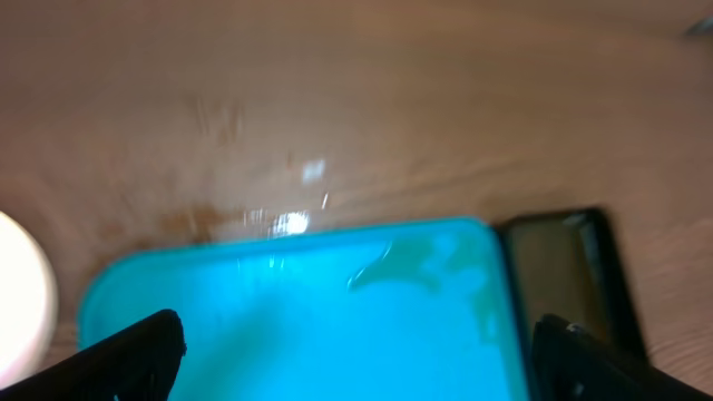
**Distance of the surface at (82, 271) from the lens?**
29.2 cm

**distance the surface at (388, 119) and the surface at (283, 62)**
13.4 cm

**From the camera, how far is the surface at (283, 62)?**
39.5 cm

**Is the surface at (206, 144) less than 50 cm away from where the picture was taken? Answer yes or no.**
yes

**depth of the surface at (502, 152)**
48.9 cm

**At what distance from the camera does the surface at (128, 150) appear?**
32.2 cm

